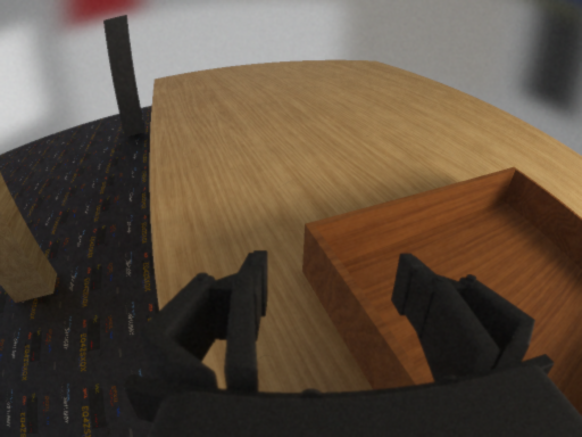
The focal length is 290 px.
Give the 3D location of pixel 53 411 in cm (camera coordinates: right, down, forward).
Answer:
(-98.9, 80.4, 75.5)

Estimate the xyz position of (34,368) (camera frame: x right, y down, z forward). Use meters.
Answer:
(-1.202, 0.701, 0.880)

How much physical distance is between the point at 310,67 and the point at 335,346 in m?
0.990

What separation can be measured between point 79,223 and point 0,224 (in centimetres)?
81.7

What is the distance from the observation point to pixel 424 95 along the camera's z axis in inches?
28.62

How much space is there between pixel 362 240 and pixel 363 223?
19mm

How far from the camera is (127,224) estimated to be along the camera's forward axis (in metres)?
1.702

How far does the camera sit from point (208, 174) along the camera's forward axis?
0.353m

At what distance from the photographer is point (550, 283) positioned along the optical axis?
8.10 inches

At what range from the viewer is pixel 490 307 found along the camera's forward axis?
0.088 m

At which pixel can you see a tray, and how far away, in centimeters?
[455,242], 25.5 centimeters

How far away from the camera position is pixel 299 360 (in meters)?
0.174

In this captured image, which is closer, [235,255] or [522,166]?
[235,255]

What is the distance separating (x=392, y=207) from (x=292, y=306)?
0.108 m

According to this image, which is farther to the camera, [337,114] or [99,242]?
[99,242]

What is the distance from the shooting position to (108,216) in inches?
69.45

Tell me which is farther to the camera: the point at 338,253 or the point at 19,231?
the point at 19,231

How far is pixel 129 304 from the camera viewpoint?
1.240 meters
